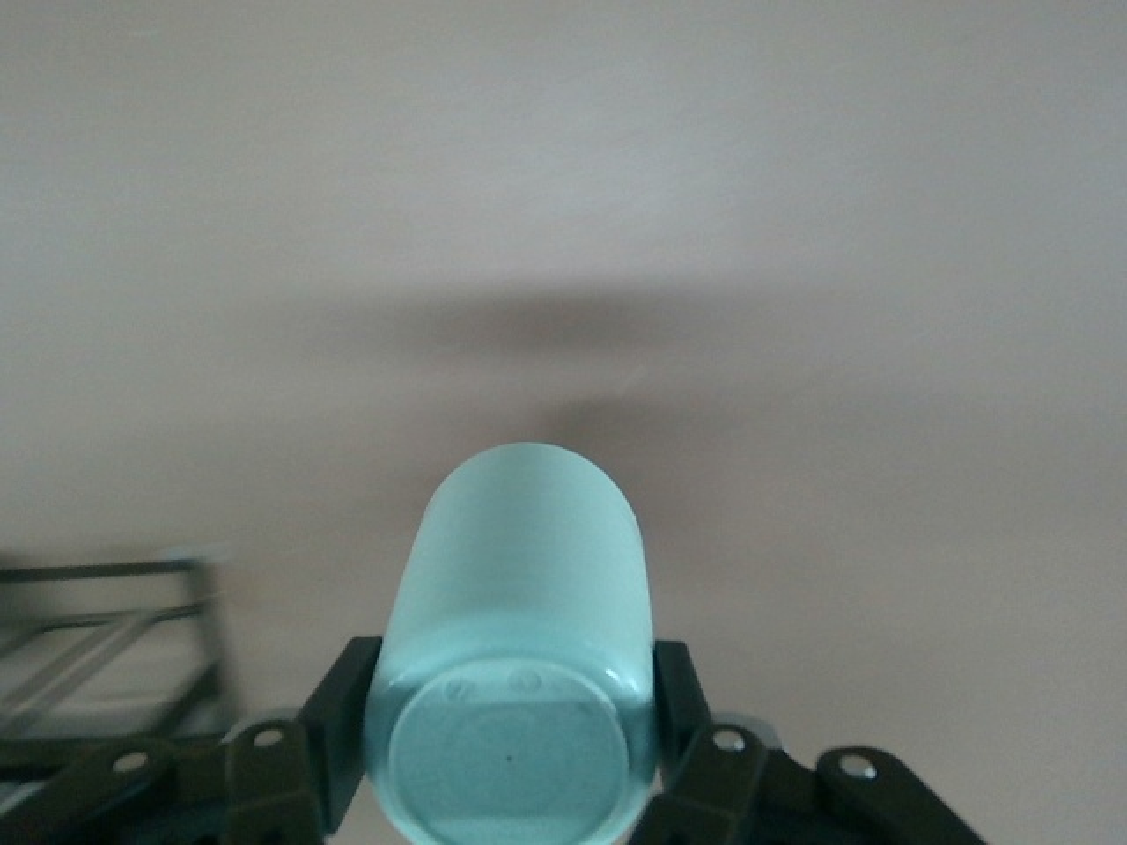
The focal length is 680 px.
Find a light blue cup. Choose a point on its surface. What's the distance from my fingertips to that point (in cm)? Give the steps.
Where the fingertips would meet: at (523, 673), depth: about 16.4 cm
Light blue cup: at (511, 720), depth: about 12.6 cm
Ahead = object depth - fingertip depth = 12.6 - 16.4 = -3.8 cm
Right of the fingertips: about 0.0 cm
Down from the fingertips: about -0.5 cm
Straight-line distance = sqrt(ahead^2 + right^2 + down^2) = sqrt((-3.8)^2 + 0.0^2 + (-0.5)^2) = 3.8 cm
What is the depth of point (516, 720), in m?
0.13
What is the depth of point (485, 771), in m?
0.13
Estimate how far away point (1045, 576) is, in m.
0.37
